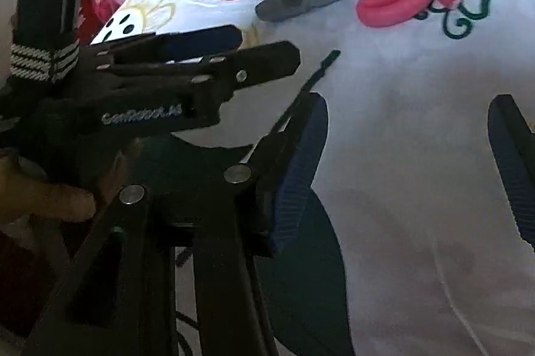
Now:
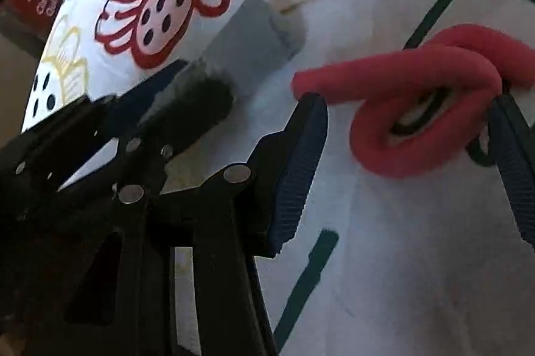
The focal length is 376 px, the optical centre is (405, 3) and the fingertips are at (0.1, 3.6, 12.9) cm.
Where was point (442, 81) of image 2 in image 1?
out of view
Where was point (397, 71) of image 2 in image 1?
out of view
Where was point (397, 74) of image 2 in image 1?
out of view
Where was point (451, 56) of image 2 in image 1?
out of view
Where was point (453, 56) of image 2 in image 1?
out of view
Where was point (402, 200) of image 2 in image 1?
[377, 34]
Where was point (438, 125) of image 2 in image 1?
[401, 5]
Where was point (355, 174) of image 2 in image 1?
[356, 26]
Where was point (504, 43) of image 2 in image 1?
out of view
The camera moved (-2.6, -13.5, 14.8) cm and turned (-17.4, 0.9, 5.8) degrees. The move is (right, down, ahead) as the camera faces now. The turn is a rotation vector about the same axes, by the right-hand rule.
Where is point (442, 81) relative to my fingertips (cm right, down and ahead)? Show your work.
In image 1: out of view, so can't triangulate
Estimated depth ≈ 13.6 cm
Right of the camera = (x − centre x) × depth ÷ focal length = (442 − 405) × 13.6 ÷ 376 = 1.3 cm
Down from the camera = (y − centre y) × depth ÷ focal length = (81 − 3) × 13.6 ÷ 376 = 2.8 cm
Offset = (right, down, depth) − fingertips = (1.3, 2.8, 13.6) − (0.1, 3.6, 12.9) = (1.2, -0.8, 0.7) cm
Between the fingers? maybe
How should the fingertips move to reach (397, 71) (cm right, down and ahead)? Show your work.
In image 1: out of view, so can't triangulate
Estimated depth ≈ 13.6 cm
Right of the camera = (x − centre x) × depth ÷ focal length = (397 − 405) × 13.6 ÷ 376 = -0.3 cm
Down from the camera = (y − centre y) × depth ÷ focal length = (71 − 3) × 13.6 ÷ 376 = 2.5 cm
Offset = (right, down, depth) − fingertips = (-0.3, 2.5, 13.6) − (0.1, 3.6, 12.9) = (-0.4, -1.1, 0.7) cm
Between the fingers? maybe
